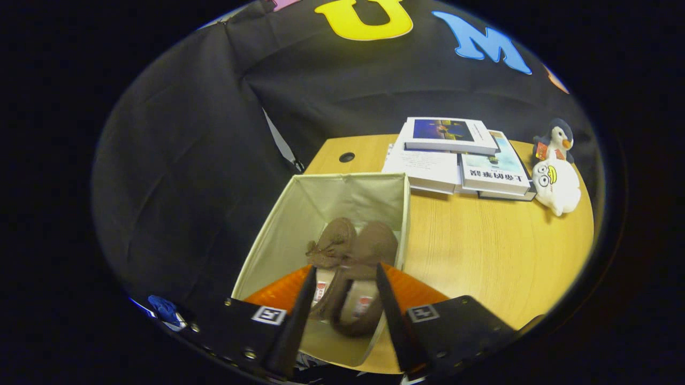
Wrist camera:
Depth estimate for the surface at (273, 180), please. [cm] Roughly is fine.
around 87 cm
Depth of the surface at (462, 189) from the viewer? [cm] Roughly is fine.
around 33 cm
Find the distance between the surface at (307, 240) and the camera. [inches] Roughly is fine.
around 13 in
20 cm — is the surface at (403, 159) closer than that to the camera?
no
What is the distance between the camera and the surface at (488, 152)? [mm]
around 304 mm
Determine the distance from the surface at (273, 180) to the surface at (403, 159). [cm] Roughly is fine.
around 71 cm
